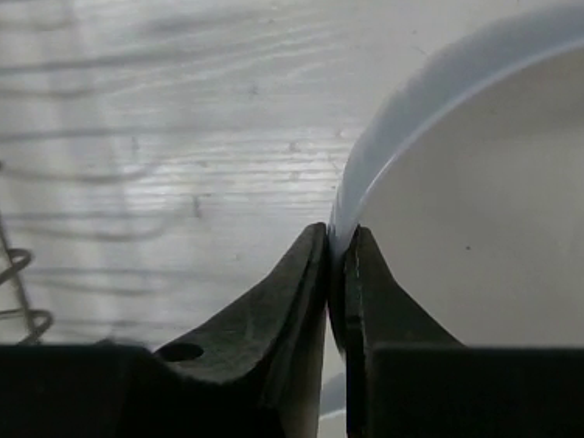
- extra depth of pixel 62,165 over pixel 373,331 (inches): 7.8
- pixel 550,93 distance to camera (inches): 5.9
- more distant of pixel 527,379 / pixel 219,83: pixel 219,83
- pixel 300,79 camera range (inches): 9.0
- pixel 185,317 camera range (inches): 11.8
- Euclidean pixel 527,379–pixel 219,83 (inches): 8.6
